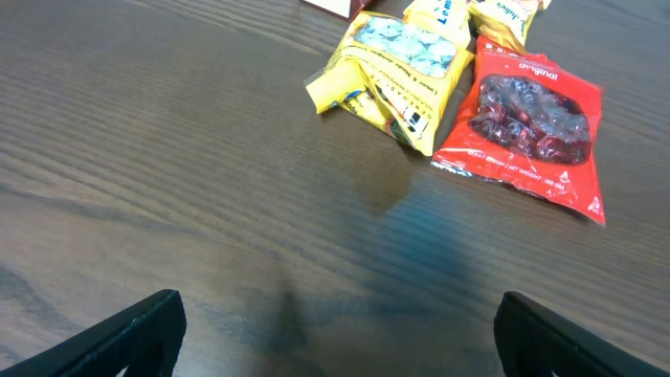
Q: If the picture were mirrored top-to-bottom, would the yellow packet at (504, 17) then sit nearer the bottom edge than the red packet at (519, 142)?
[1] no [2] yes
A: 2
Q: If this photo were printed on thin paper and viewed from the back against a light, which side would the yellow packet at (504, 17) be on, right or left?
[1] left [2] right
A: 1
